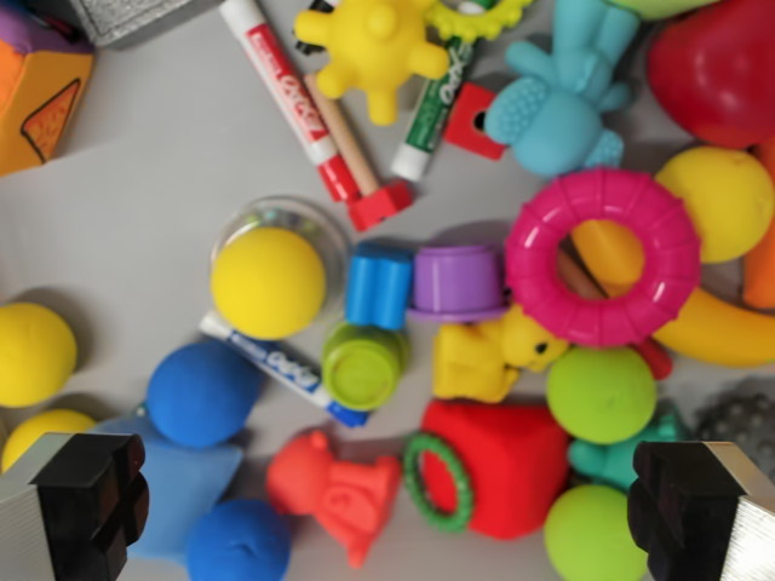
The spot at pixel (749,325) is 0.03 m above the table.
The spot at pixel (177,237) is 0.00 m above the table.
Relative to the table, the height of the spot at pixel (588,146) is 0.04 m.
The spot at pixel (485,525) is 0.04 m above the table.
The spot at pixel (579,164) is 0.04 m above the table.
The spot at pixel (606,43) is 0.03 m above the table.
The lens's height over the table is 0.36 m.
